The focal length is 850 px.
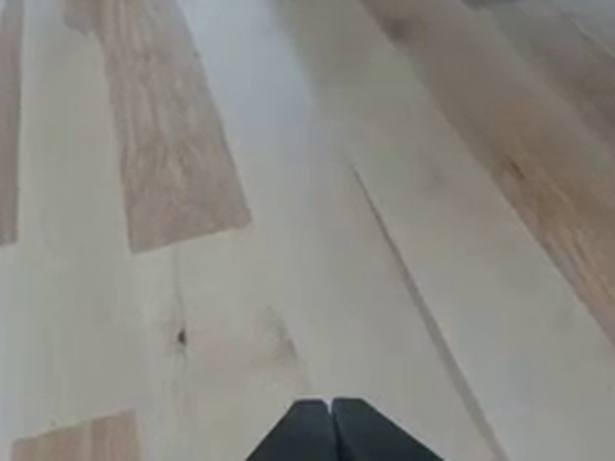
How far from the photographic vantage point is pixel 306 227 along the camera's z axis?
1.003ft

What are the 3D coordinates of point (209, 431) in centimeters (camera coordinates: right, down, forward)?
(-2.8, 5.8, 24.0)

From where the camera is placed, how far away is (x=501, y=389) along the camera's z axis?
0.240 meters

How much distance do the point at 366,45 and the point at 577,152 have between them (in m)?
0.125

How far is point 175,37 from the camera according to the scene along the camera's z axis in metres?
0.442

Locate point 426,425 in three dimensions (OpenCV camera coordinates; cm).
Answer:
(3.2, 5.4, 23.3)

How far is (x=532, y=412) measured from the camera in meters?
0.232

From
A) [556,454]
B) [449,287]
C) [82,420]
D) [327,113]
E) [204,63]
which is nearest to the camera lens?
[556,454]

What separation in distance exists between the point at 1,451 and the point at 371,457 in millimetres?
189

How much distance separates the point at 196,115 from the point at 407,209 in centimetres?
11.9

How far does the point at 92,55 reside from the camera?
44.0 cm

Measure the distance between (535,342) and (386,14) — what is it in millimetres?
226

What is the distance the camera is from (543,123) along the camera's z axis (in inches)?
13.27

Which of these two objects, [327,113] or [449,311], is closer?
[449,311]

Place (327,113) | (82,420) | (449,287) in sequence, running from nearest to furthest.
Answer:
(82,420)
(449,287)
(327,113)

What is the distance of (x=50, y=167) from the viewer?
360mm

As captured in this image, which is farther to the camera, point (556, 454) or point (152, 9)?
point (152, 9)

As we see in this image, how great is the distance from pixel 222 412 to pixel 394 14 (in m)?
0.252

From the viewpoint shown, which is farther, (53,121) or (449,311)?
(53,121)

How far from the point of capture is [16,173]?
36.2 cm

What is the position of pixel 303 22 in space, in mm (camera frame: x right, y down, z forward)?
(-3, -104, 434)

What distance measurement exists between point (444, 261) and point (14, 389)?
14.5 cm

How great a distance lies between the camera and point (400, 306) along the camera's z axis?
10.65 inches
